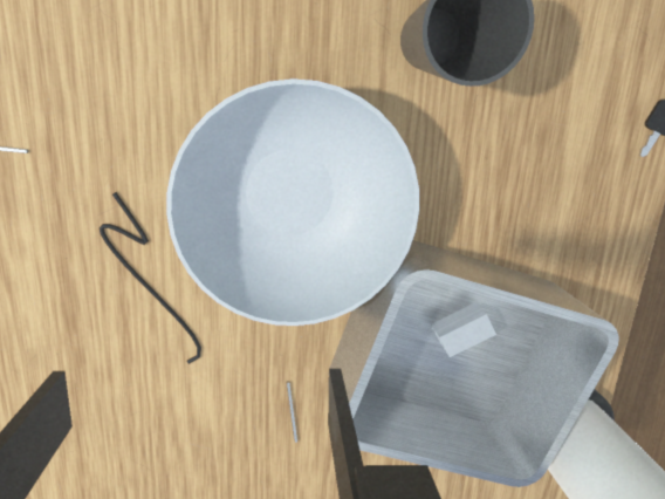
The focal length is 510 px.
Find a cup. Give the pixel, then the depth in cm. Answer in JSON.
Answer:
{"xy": [471, 27], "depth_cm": 37.8}

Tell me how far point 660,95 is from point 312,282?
1.036 feet

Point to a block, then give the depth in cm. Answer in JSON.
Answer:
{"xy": [463, 329], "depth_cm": 45.2}

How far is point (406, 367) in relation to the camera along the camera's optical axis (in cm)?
48.6

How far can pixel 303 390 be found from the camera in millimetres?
484

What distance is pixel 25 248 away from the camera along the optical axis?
407 millimetres

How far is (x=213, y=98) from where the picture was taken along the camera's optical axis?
1.279 feet

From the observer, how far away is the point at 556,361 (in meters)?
0.459

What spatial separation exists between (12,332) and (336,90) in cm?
34.9

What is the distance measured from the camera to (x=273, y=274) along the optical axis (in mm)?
421

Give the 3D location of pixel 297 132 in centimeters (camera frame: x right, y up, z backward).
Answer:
(-2.8, 9.2, -40.0)

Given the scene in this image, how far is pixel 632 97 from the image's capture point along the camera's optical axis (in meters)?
0.434

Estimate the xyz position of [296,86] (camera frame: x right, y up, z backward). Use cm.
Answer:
(-2.5, 11.0, -34.4)

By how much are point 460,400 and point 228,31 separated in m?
0.388

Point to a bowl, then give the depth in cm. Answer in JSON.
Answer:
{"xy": [293, 202], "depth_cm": 42.0}

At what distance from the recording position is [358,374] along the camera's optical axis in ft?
1.308

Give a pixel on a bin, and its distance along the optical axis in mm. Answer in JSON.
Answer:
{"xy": [477, 390], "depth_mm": 504}
